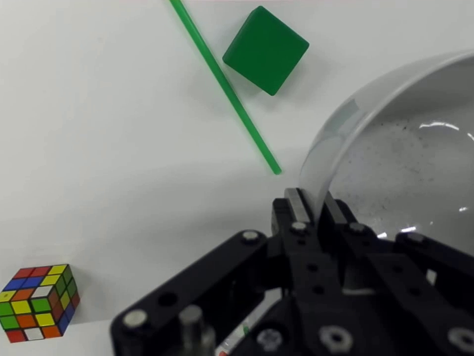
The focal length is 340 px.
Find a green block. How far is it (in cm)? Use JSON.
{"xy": [268, 47], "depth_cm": 26.6}
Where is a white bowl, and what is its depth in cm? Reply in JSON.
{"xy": [435, 152], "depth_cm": 21.3}
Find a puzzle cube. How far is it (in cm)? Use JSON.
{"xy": [35, 303], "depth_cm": 32.9}
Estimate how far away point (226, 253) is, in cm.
11.1
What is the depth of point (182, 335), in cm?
8.6
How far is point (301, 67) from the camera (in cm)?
32.0
